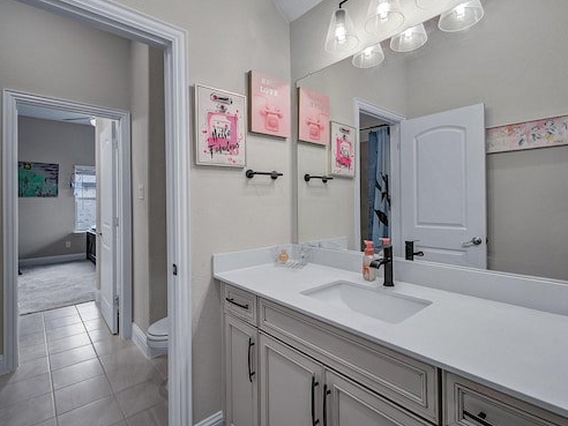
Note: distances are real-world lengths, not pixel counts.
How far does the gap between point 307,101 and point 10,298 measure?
2.65 m

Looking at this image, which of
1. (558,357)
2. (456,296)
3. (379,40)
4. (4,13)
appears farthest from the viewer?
(4,13)

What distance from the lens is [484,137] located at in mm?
1230

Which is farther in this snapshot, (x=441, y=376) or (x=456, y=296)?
(x=456, y=296)

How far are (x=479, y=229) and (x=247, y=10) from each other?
169 centimetres

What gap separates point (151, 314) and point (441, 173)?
2.39m

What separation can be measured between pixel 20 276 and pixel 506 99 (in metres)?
6.59

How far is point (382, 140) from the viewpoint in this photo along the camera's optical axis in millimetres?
1592

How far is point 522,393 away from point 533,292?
1.91ft

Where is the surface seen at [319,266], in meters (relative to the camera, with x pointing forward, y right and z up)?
(1.85, 0.21, -0.31)

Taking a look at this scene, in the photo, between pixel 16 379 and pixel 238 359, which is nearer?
pixel 238 359

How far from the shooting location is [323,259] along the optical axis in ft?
6.12

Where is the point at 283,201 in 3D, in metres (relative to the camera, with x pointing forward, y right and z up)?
(2.00, 0.00, 0.08)

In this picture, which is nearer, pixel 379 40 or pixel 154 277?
pixel 379 40

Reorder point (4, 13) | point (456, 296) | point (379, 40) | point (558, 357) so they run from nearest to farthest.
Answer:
point (558, 357)
point (456, 296)
point (379, 40)
point (4, 13)

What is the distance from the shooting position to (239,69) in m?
1.74

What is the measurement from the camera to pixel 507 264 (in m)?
1.19

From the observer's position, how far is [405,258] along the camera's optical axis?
4.88 ft

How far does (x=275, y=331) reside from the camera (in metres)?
1.32

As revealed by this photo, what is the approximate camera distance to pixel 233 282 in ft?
5.04

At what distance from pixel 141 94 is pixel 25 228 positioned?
496 centimetres

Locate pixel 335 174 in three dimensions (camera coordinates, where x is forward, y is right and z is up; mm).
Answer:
(1895, 315, 240)

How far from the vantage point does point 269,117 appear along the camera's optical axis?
6.12ft
